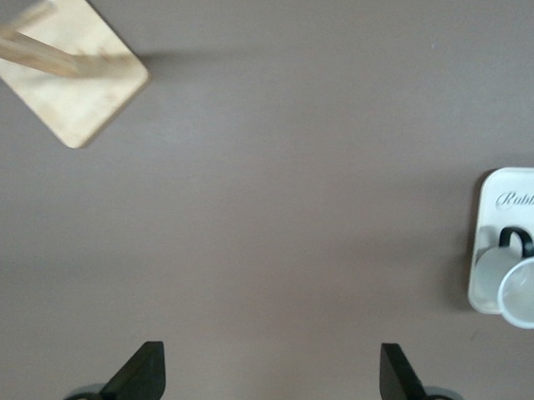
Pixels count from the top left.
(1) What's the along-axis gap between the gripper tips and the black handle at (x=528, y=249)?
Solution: 312 mm.
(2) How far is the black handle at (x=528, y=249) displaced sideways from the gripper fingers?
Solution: Right: 315 mm.
